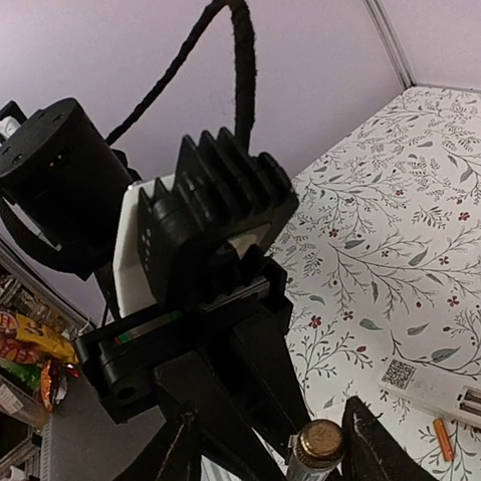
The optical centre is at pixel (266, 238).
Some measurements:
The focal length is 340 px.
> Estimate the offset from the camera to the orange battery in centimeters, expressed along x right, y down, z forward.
(15.9, 17.1, 25.4)
